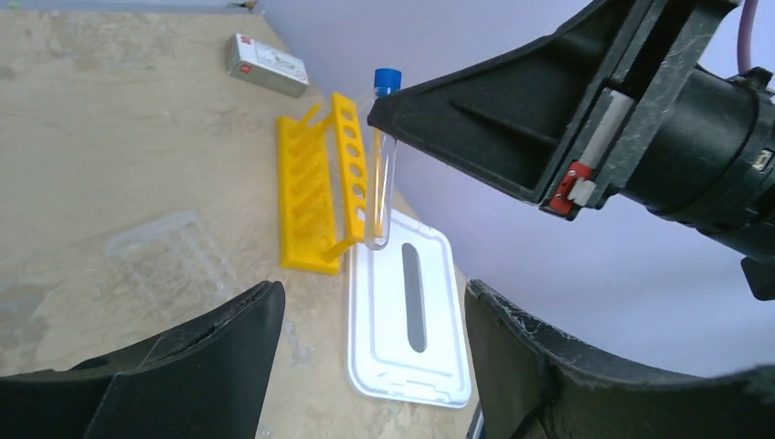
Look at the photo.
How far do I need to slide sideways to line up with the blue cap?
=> right 0.005 meters
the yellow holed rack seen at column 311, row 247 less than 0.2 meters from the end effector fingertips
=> no
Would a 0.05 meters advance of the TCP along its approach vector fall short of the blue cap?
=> yes
